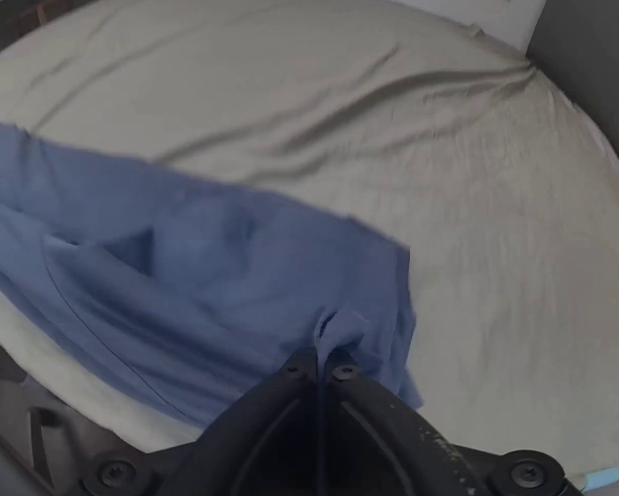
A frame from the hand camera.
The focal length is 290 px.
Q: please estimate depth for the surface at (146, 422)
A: About 0.134 metres
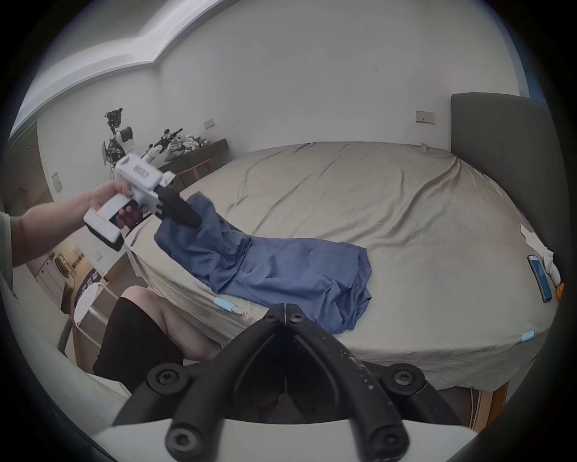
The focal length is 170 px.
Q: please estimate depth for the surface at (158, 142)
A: About 1.128 metres
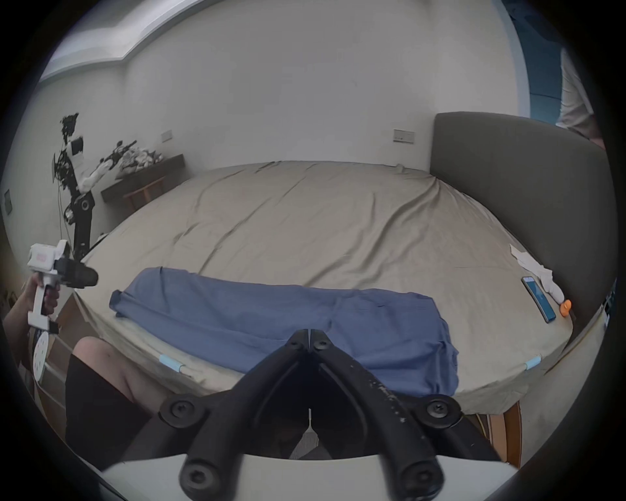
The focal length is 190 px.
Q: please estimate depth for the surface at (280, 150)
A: About 1.329 metres
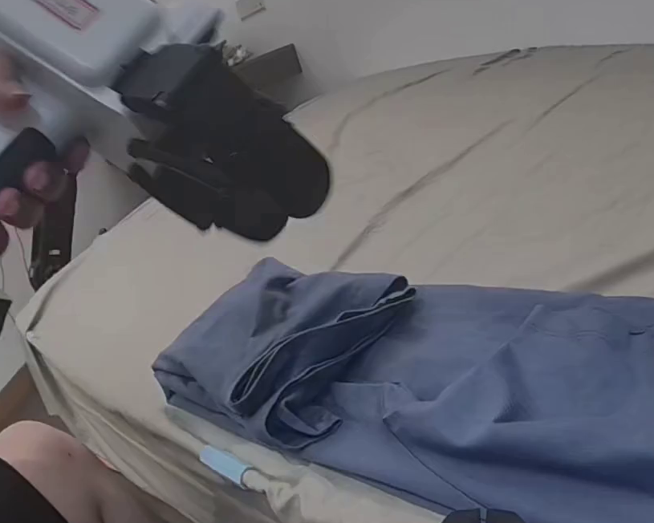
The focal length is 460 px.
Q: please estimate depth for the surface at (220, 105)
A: About 0.207 metres
